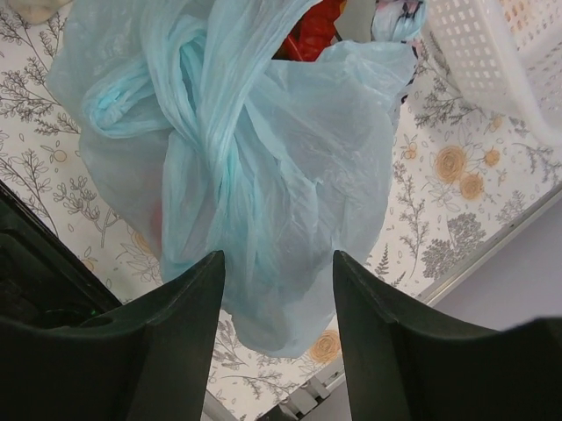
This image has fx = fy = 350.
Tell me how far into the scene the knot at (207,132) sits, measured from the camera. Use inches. roughly 5.6 inches
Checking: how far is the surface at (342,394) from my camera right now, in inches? roughly 16.5 inches
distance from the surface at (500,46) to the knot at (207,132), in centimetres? roughly 21.6 centimetres
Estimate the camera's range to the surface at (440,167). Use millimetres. roughly 364 millimetres
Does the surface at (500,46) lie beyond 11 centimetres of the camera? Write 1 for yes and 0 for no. 1
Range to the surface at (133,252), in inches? roughly 11.8 inches
